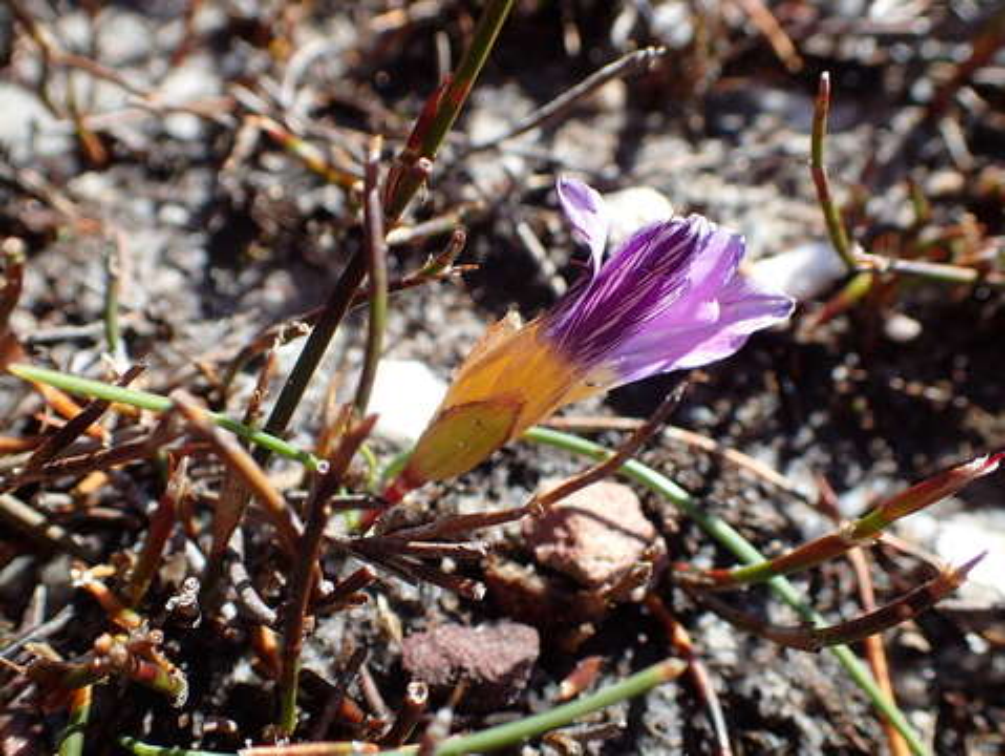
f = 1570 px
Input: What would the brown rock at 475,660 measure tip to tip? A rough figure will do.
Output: Approx. 1 centimetre
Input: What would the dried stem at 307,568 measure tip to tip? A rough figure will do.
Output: Approx. 2 centimetres
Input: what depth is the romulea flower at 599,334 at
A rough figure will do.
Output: Approx. 11 centimetres
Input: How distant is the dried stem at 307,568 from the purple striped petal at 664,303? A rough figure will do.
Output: Approx. 3 centimetres
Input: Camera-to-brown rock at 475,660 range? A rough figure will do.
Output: Approx. 12 centimetres
